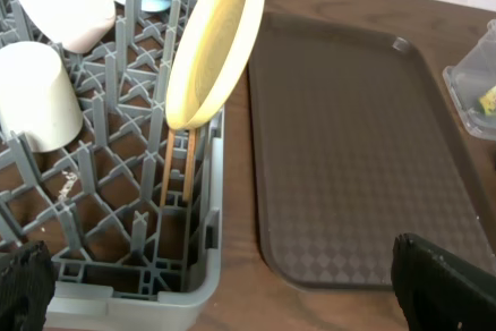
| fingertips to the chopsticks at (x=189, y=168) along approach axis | 0.260 m |
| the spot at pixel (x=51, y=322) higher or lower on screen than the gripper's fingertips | Lower |
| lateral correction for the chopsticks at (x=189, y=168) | Left |
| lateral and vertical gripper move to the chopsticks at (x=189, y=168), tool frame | Left 0.030 m, then down 0.138 m |
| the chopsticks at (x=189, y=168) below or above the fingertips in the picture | Above |
